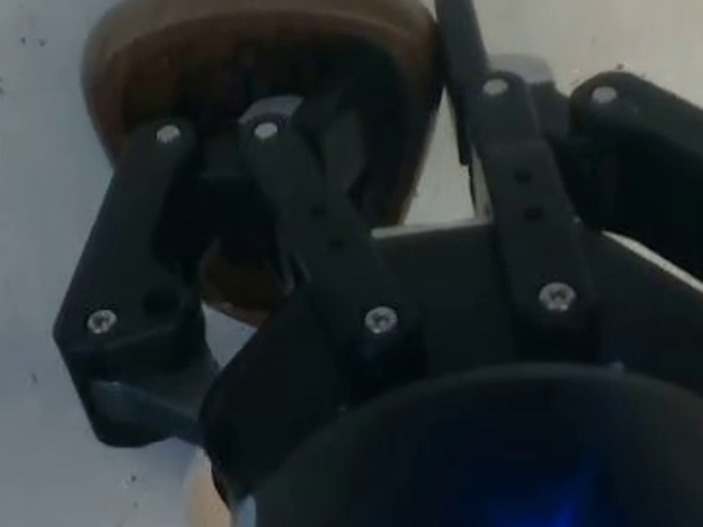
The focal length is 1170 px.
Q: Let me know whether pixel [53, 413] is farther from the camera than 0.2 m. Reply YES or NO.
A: YES
